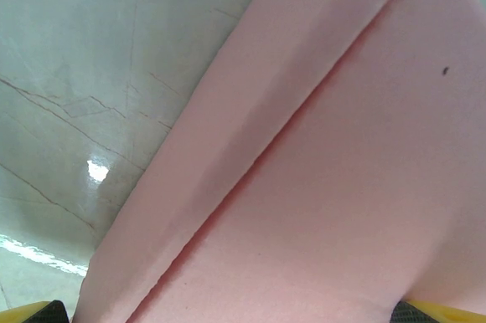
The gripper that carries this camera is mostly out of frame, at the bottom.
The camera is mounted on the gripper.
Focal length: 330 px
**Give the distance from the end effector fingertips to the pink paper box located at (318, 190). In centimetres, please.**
4.7

